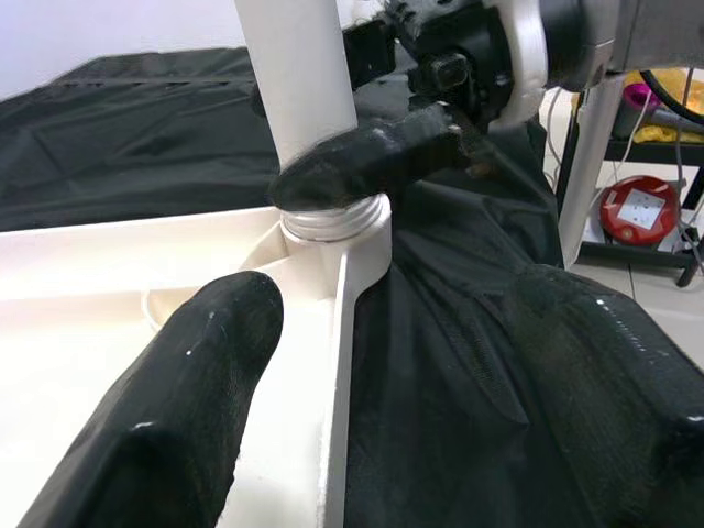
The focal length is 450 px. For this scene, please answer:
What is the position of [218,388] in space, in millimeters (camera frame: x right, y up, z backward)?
(-20, -19, -65)

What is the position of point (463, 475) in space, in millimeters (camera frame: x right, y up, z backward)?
(38, -77, -159)

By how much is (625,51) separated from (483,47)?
57 millimetres

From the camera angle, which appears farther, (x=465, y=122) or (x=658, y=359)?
(x=465, y=122)

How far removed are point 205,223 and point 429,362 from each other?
129 mm

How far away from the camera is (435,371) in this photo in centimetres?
18.6

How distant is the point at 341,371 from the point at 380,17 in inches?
5.96

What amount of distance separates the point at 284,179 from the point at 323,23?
0.182 feet

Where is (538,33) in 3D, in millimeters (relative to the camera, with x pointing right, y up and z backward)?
(64, 81, -158)

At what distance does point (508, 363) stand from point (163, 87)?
0.469m

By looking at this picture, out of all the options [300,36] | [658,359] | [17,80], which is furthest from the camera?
[17,80]

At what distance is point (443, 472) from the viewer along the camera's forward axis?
0.159 metres

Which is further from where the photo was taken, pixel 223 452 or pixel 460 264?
pixel 460 264

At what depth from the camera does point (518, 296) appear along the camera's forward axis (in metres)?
0.095

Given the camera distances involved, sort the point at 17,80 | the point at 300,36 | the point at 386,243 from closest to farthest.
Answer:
1. the point at 300,36
2. the point at 386,243
3. the point at 17,80

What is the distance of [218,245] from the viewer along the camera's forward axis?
230 millimetres

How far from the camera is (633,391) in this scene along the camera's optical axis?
60 mm

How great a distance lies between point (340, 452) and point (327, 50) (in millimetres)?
138

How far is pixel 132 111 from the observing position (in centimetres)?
43.9

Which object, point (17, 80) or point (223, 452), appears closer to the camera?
point (223, 452)

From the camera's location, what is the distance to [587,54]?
170mm

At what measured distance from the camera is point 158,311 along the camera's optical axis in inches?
8.07

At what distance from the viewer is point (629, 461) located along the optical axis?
0.200ft
